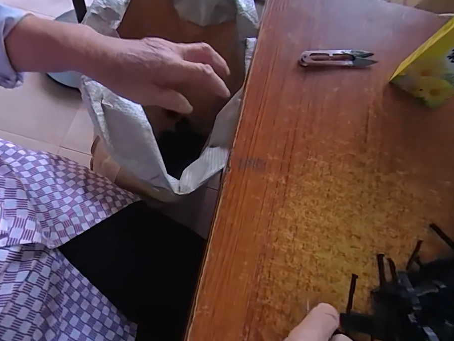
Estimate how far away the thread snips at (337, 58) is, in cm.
38.4
